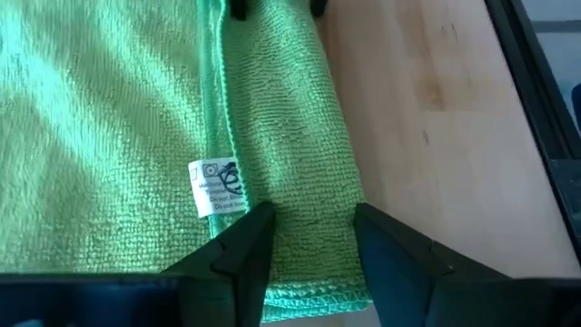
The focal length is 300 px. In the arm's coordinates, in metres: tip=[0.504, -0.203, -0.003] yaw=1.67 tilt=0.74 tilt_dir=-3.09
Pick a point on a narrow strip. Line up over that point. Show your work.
Narrow strip: pixel (286, 144)
Where the gripper would land: (320, 217)
Error right in the image ≈ -0.013 m
Error up in the image ≈ 0.026 m
Image right, in the arm's axes = (cos(yaw), sin(yaw)) = (cos(1.67), sin(1.67)) = (-0.099, 0.995)
Image up, in the arm's axes = (-sin(yaw), cos(yaw)) = (-0.995, -0.099)
Move = error right × image right + error up × image up = -0.013 × (-0.099, 0.995) + 0.026 × (-0.995, -0.099) = (-0.025, -0.016) m
Goal = tip + move = (0.504, -0.203) + (-0.025, -0.016) = (0.479, -0.219) m
Distance to move = √((-0.025)² + (-0.016)²) = 0.030 m
Already lined up (within 0.02 m)? 0.030 ≥ 0.02, so no
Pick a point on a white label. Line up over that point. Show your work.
White label: pixel (218, 187)
Where the gripper would land: (320, 217)
Error right in the image ≈ -0.038 m
Error up in the image ≈ 0.011 m
Image right, in the arm's axes = (cos(yaw), sin(yaw)) = (cos(1.67), sin(1.67)) = (-0.099, 0.995)
Image up, in the arm's axes = (-sin(yaw), cos(yaw)) = (-0.995, -0.099)
Move = error right × image right + error up × image up = -0.038 × (-0.099, 0.995) + 0.011 × (-0.995, -0.099) = (-0.007, -0.039) m
Goal = tip + move = (0.504, -0.203) + (-0.007, -0.039) = (0.497, -0.242) m
Distance to move = √((-0.007)² + (-0.039)²) = 0.040 m
Already lined up (within 0.02 m)? 0.040 ≥ 0.02, so no
